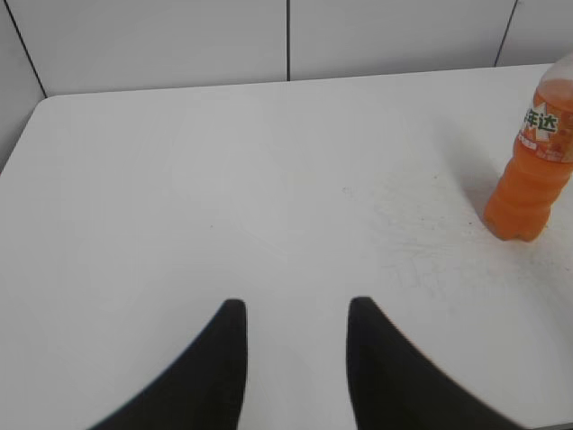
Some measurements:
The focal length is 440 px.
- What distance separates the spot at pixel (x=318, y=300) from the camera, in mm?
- Looks like 435mm.
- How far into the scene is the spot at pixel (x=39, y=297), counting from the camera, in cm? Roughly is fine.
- Somewhere near 44cm.
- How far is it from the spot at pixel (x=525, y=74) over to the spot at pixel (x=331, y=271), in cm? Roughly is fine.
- Approximately 55cm.
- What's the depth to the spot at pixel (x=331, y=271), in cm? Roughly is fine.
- The spot at pixel (x=331, y=271) sits about 46cm away.
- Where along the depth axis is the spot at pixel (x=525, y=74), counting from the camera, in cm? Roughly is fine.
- About 76cm from the camera.
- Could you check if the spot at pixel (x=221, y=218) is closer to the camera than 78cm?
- Yes.
